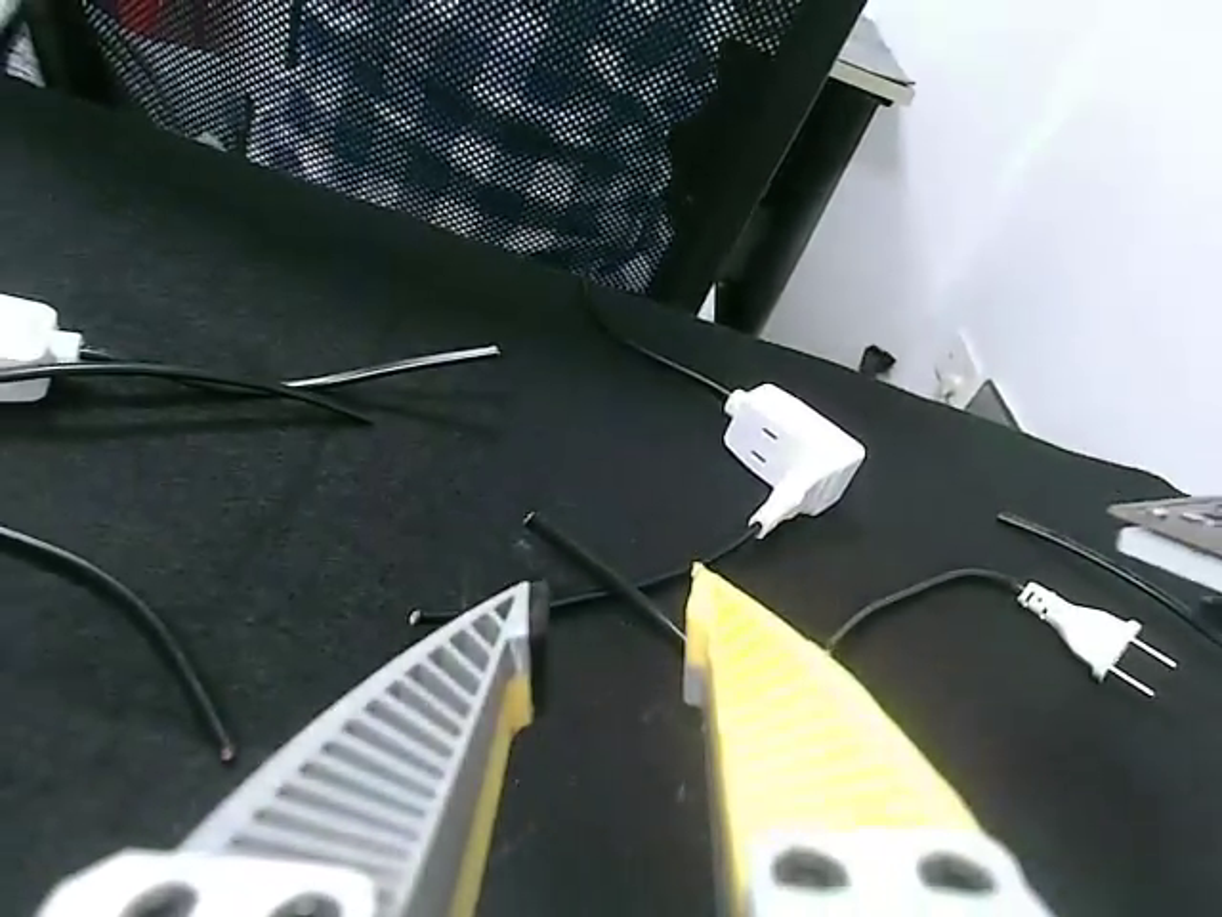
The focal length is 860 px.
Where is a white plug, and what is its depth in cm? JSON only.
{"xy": [778, 438], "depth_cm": 32.1}
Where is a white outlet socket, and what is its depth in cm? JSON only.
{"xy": [961, 377], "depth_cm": 149.8}
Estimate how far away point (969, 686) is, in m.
0.280
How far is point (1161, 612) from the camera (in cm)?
35.2
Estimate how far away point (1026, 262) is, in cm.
138.5
